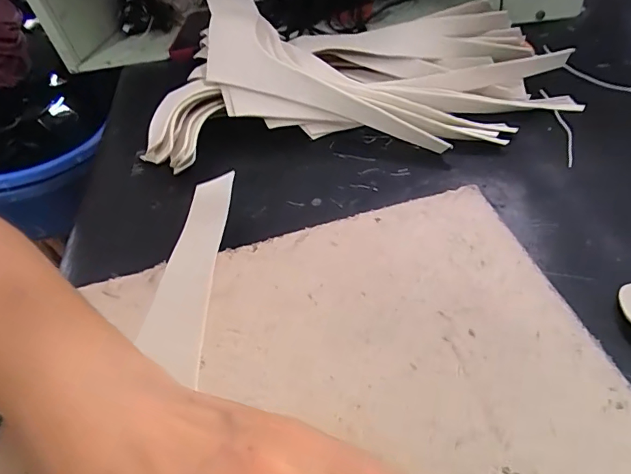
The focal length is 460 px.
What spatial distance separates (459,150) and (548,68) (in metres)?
0.11

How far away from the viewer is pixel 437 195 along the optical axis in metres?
0.31

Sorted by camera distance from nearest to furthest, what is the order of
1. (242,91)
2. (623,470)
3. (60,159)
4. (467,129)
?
1. (623,470)
2. (467,129)
3. (242,91)
4. (60,159)

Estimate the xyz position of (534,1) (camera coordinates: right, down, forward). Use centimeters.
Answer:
(26.7, -28.7, 55.2)

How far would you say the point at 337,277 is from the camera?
10.74 inches

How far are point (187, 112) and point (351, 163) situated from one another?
0.17 m

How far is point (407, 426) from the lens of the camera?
0.20 meters

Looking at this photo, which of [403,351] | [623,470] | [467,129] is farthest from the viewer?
[467,129]

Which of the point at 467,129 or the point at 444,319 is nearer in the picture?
the point at 444,319

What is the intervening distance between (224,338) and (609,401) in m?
0.19

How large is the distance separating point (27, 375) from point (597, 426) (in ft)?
0.75

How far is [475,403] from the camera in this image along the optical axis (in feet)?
0.68

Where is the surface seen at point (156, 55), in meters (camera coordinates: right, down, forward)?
(-0.214, -0.244, 0.623)

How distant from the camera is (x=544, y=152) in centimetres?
36.1

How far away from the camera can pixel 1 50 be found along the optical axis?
0.65 metres

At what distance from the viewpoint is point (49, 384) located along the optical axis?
0.572ft

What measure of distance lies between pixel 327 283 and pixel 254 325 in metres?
0.05

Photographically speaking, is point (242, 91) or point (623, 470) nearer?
point (623, 470)

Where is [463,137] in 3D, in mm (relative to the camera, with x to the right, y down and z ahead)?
(125, -85, 387)

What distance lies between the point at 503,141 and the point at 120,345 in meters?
0.32

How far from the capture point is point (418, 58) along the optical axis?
458mm

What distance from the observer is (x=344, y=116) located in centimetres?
41.2

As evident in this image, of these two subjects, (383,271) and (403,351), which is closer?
(403,351)
